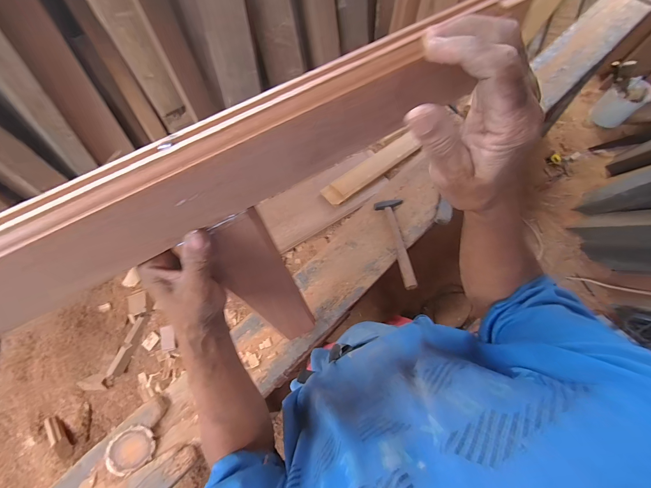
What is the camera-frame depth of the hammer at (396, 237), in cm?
86.6
